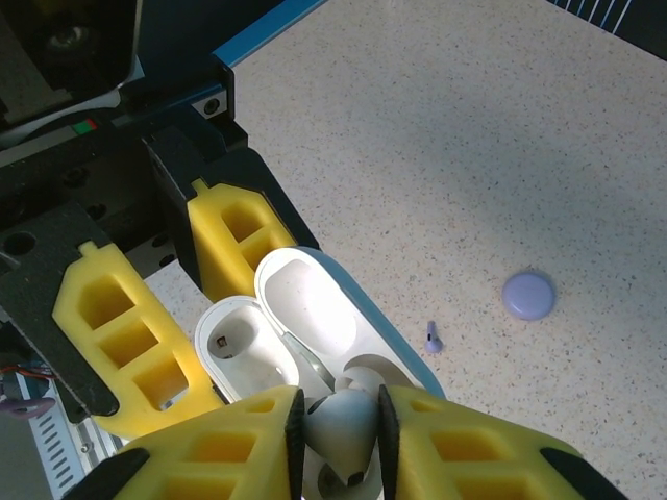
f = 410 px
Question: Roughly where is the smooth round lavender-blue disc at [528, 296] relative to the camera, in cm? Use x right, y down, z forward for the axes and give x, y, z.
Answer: [19.3, 4.2, 40.3]

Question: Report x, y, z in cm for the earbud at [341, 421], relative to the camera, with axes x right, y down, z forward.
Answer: [0.1, 3.3, 7.9]

